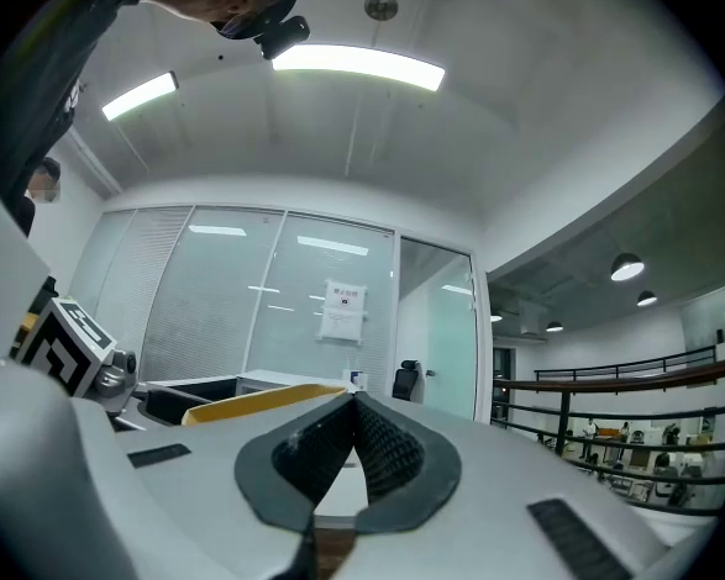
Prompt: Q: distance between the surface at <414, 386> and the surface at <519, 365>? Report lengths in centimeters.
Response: Roughly 442.7 cm in a straight line.

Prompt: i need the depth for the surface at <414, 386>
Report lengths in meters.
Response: Approximately 2.323 m.

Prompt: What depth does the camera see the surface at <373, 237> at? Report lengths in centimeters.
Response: It's 173.1 cm away.

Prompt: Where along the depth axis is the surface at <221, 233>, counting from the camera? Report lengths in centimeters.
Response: Maybe 146.7 cm.

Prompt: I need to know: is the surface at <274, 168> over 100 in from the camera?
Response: no

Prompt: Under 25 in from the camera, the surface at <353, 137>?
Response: no

